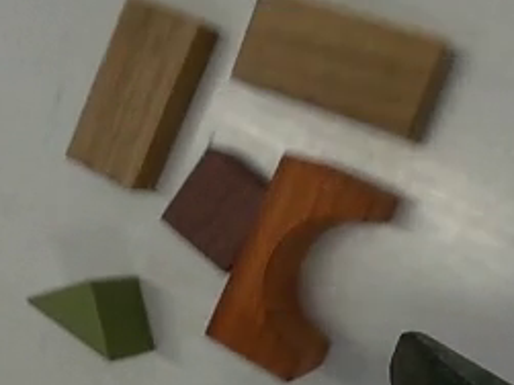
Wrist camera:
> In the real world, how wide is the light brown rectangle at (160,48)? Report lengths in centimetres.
Looks like 3.2 centimetres.
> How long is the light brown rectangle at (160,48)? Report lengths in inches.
2.3 inches or so.
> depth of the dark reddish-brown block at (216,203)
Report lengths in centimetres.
25.2 centimetres or so.
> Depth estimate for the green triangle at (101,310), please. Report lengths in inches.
I'd say 10.1 inches.
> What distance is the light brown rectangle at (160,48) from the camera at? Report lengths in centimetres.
Around 25.9 centimetres.
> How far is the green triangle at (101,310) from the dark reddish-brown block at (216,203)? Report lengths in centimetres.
About 5.0 centimetres.
